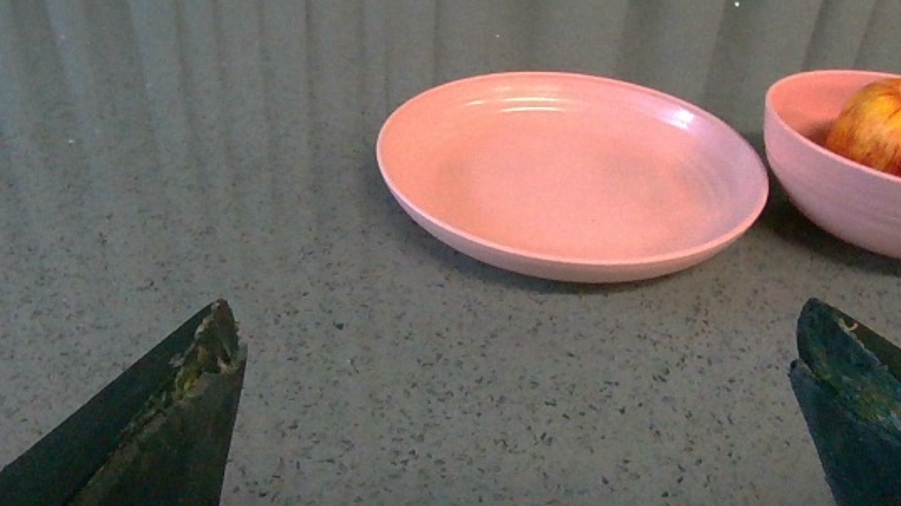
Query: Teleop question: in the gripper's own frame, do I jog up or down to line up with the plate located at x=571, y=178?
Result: down
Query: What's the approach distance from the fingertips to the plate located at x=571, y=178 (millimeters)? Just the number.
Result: 234
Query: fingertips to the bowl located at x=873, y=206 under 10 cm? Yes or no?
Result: no
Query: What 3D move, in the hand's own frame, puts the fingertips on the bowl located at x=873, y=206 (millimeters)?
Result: right: 168, down: 81, forward: 151
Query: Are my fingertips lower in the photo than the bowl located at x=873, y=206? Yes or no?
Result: yes
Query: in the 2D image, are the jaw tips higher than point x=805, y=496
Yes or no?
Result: yes
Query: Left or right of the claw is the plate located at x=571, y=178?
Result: right
